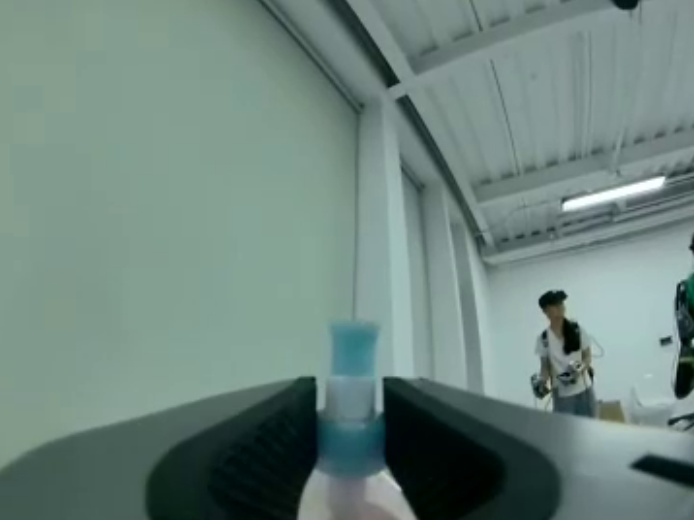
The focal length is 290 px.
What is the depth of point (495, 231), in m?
3.729
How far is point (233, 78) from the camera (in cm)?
87.8
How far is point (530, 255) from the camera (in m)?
3.574
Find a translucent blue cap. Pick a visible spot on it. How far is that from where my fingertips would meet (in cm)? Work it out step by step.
Where the fingertips would meet: pixel (370, 372), depth ≈ 11.0 cm
Translucent blue cap: pixel (351, 338), depth ≈ 10.2 cm
Forward = object depth - fingertip depth = 10.2 - 11.0 = -0.8 cm
Right of the fingertips ≈ -0.8 cm
Down from the fingertips ≈ -1.7 cm
Straight-line distance = √(forward² + right² + down²) = √((-0.8)² + (-0.8)² + (-1.7)²) = 2.0 cm
